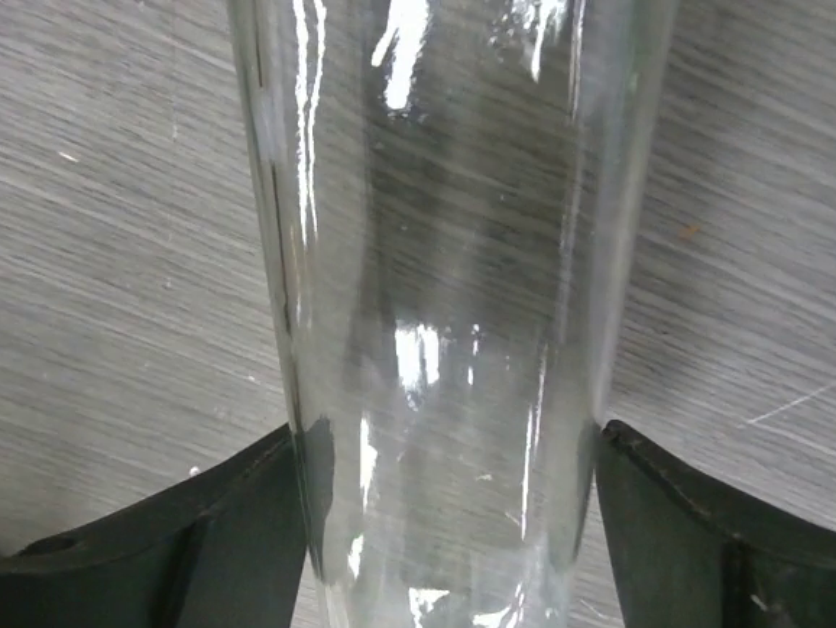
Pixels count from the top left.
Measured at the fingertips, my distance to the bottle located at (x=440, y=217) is 0.050 meters.
